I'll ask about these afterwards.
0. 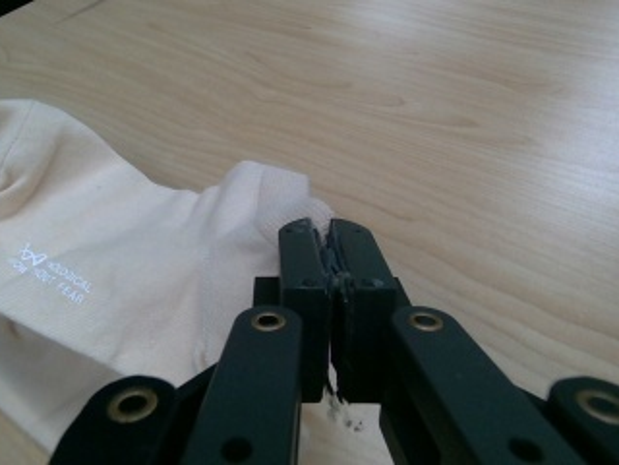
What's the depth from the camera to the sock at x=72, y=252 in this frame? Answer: About 14.6 centimeters from the camera.
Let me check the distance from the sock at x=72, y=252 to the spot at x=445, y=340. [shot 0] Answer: Roughly 13.3 centimeters in a straight line.
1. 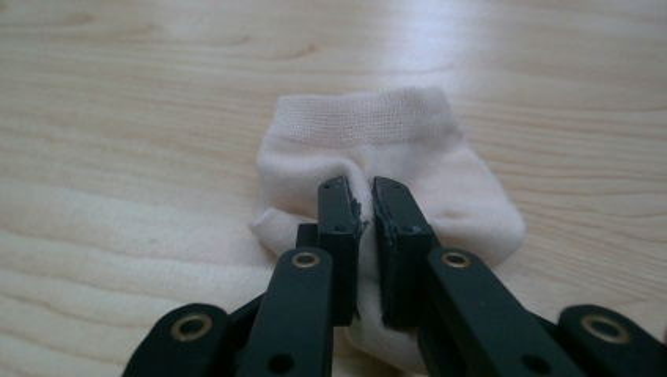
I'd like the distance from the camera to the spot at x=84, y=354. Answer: The spot at x=84, y=354 sits about 9.8 centimeters away.
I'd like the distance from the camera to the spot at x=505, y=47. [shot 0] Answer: Roughly 33.1 centimeters.
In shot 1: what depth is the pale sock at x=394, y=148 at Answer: Maybe 9.9 centimeters.
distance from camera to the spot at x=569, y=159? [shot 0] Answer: It's about 25.3 centimeters away.
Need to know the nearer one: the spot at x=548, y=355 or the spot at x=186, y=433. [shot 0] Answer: The nearer one is the spot at x=186, y=433.
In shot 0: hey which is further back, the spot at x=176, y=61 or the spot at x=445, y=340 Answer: That's the spot at x=176, y=61.
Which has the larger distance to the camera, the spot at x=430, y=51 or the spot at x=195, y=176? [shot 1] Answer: The spot at x=430, y=51 lies farther out.
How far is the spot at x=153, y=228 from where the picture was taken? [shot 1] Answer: Roughly 11.8 centimeters.
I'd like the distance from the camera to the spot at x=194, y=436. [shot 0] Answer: The spot at x=194, y=436 sits about 4.8 centimeters away.
